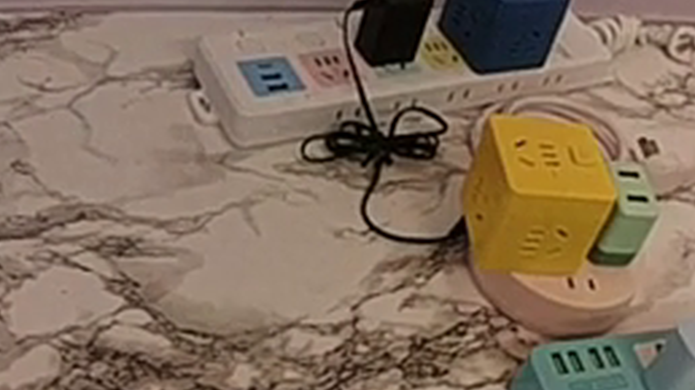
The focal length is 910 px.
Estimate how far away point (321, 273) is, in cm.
48.0
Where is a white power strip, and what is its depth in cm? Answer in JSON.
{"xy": [273, 84], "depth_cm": 53.6}
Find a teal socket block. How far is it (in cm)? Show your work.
Pixel: (626, 232)
Edges: (617, 265), (639, 165)
Apparent size = √((639 − 617)² + (265 − 165)²) = 102 px
Physical size ≈ 5.7 cm
Distance = focal length × physical size ÷ apparent size = 910 × 5.7 ÷ 102 = 50.9 cm
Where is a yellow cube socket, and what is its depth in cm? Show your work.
Pixel: (537, 195)
Edges: (540, 119), (540, 273)
Apparent size = 273 − 119 = 154 px
Physical size ≈ 8.1 cm
Distance = focal length × physical size ÷ apparent size = 910 × 8.1 ÷ 154 = 47.9 cm
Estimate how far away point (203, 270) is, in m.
0.457
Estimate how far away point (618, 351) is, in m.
0.454
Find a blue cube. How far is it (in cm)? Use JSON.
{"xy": [502, 20], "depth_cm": 57.8}
